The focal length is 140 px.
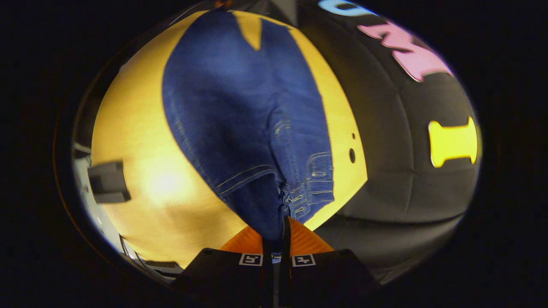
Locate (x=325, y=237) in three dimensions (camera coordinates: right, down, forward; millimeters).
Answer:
(210, 382, 459)

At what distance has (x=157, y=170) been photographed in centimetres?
11.9

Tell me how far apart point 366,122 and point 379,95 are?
14.3cm

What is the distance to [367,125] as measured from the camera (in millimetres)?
446

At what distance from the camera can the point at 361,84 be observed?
387mm

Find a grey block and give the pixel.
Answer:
[109,182]

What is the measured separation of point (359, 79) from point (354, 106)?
13.6 centimetres

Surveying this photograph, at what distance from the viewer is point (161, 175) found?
0.12 m

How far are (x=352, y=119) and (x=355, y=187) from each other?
0.964 feet

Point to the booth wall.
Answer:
(397, 171)

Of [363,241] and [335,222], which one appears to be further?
[335,222]

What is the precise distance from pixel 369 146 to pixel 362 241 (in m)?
0.44

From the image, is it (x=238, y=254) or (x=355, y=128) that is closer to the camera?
(x=238, y=254)

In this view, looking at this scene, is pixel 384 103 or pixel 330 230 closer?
pixel 384 103

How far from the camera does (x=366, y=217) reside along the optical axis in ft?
1.51

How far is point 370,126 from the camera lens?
433 millimetres

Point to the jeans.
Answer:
(239, 111)

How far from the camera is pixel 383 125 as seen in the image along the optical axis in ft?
1.25

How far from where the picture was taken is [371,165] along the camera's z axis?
0.47 meters

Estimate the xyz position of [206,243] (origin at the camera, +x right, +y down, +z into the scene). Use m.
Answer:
(-0.093, 0.132, 0.135)
